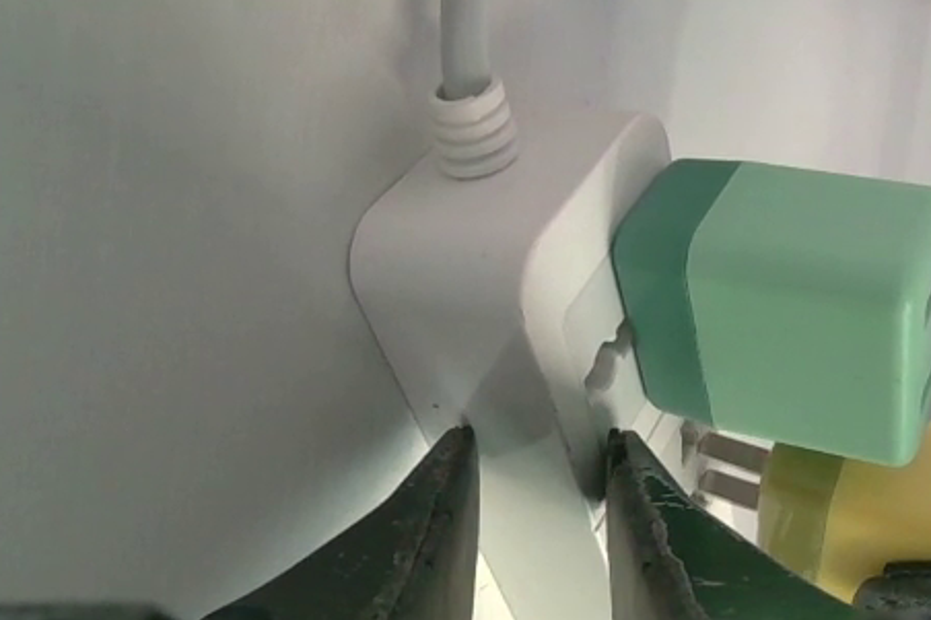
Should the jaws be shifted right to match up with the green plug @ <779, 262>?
yes
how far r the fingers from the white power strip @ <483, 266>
around 0.042 m
